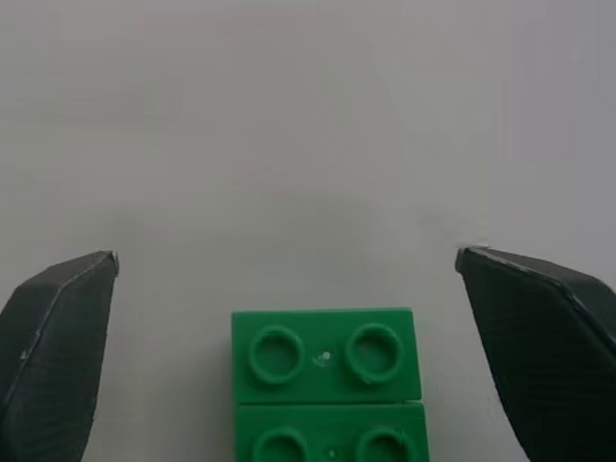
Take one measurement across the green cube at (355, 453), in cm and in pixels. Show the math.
Physical size ≈ 3.2 cm
Opposite edges: (237, 453), (427, 453)
Apparent size = 427 - 237 = 190 px
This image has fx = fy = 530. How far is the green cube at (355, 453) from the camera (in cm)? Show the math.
Distance from the camera = focal length × physical size / apparent size = 530 × 3.2 / 190 = 8.9 cm
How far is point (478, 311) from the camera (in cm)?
9.1
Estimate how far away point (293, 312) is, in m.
0.10
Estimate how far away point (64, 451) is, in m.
0.07
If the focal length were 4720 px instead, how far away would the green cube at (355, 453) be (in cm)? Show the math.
Distance from the camera = focal length × physical size / apparent size = 4720 × 3.2 / 190 = 79.5 cm
